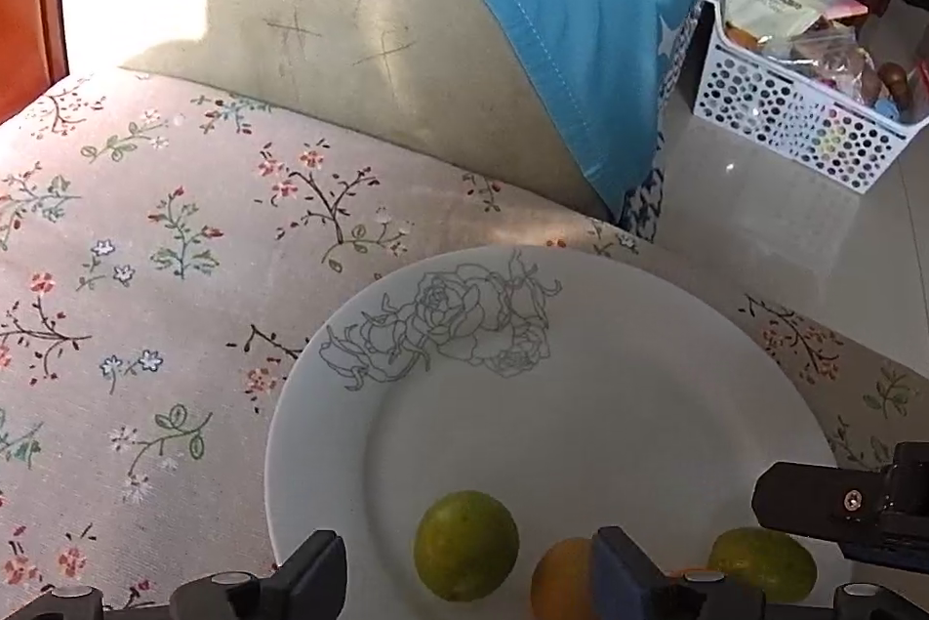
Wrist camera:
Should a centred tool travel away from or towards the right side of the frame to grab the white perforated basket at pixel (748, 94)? towards
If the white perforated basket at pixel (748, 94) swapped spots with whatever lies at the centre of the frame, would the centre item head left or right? right
